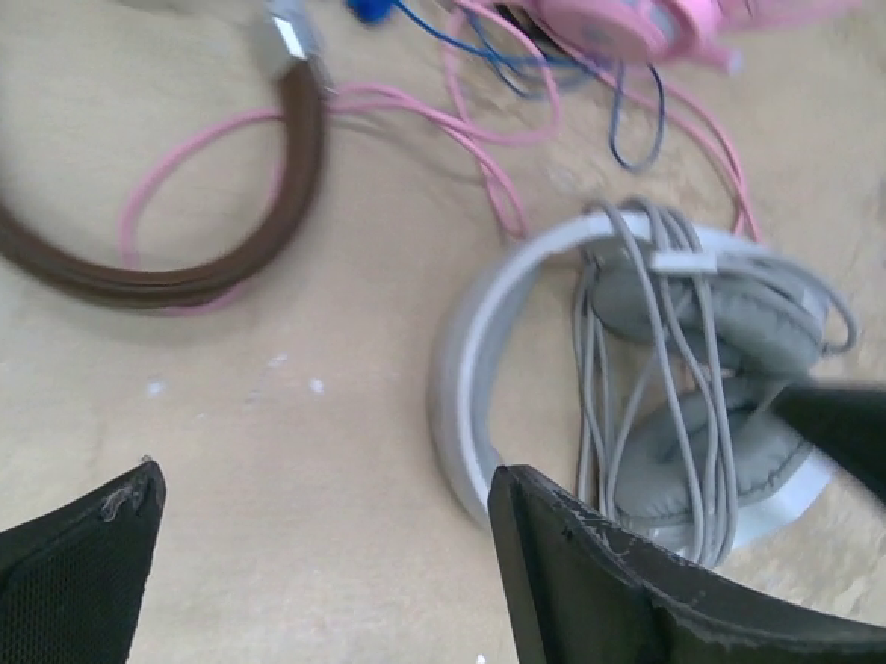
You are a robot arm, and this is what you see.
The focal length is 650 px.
Query: From the camera's view, which side of the gripper, right or left, is opposite the side the grey-white headphones at (693,294) is on?
(A) left
(B) right
Result: A
Query: If I tell a helper to swap the brown headphones at (114,286) with the grey-white headphones at (693,294), in which direction would they carry the grey-white headphones at (693,294) across the image, right or left?
(A) right
(B) left
Result: B
Query: From the camera's view, the space between the brown headphones at (114,286) and the pink headphones at (661,37) lies on which side of the brown headphones at (114,286), left or right?
(A) right
(B) left
Result: A
Query: Ranked by vertical place in the image, with rank 1 nearest the top edge, which of the pink headphones at (661,37) or the grey-white headphones at (693,294) has the lower-numbered rank?
(A) the pink headphones
(B) the grey-white headphones
Result: A
